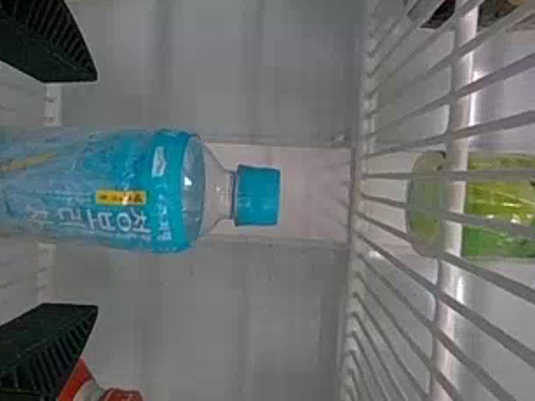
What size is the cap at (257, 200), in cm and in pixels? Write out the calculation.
True size: about 2.8 cm
Endpoints: (257, 168), (257, 224)
Size in the image = 224 - 168 = 56 px
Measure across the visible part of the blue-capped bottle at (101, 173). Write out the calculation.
True size: about 5.4 cm
Endpoints: (98, 242), (103, 131)
Size in the image = sqrt((103 - 98)^2 + (242 - 131)^2) = 111 px
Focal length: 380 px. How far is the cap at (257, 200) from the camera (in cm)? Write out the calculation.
Distance from the camera = focal length * true size / size in the image = 380 * 2.8 / 56 = 19.0 cm
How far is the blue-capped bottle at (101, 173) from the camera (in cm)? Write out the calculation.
Distance from the camera = focal length * true size / size in the image = 380 * 5.4 / 111 = 18.5 cm
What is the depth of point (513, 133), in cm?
33.5
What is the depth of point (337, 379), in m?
0.346
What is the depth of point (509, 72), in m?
0.122
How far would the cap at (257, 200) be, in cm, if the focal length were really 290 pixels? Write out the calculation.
Distance from the camera = focal length * true size / size in the image = 290 * 2.8 / 56 = 14.5 cm
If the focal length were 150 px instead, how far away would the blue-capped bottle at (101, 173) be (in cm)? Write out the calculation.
Distance from the camera = focal length * true size / size in the image = 150 * 5.4 / 111 = 7.3 cm
